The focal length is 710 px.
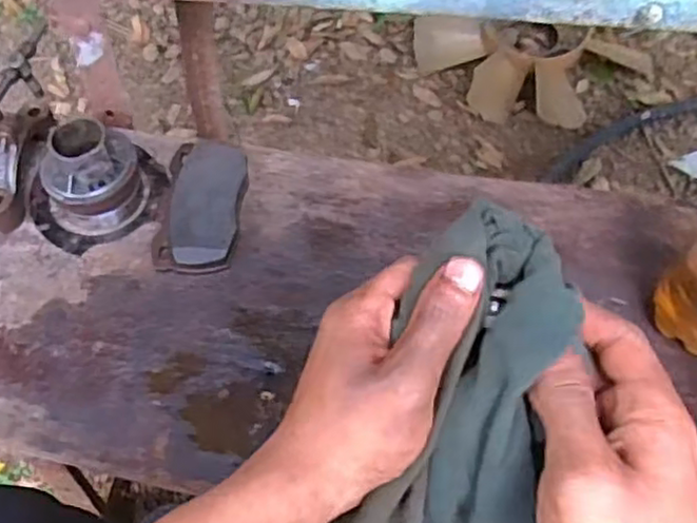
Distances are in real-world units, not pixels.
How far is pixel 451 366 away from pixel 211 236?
0.256m

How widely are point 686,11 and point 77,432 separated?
470 millimetres

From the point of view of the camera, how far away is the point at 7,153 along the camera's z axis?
509 millimetres

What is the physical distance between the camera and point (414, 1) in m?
0.486

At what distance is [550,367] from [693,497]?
6.3 cm

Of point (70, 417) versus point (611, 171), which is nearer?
point (70, 417)

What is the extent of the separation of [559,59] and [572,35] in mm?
49

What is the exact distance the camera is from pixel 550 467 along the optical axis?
29.1cm

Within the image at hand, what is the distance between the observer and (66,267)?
1.705ft

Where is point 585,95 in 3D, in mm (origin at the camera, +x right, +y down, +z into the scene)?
(352, -254, 1184)

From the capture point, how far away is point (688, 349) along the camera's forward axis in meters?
0.523

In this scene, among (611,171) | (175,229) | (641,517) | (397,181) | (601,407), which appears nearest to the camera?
(641,517)

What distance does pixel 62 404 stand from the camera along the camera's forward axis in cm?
46.6

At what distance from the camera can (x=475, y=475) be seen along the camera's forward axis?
0.318 meters

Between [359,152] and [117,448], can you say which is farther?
[359,152]

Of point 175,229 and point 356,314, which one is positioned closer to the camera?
point 356,314

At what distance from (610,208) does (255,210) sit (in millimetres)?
262

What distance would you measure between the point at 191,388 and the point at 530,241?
255 millimetres

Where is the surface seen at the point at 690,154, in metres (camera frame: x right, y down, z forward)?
(0.476, -0.153, 1.136)

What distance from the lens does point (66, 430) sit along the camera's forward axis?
456 mm

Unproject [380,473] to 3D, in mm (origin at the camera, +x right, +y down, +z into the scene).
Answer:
(12, 90, 309)

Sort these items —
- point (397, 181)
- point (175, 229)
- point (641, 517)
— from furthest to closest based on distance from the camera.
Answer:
point (397, 181) > point (175, 229) > point (641, 517)

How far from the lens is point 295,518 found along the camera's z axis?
0.303 metres
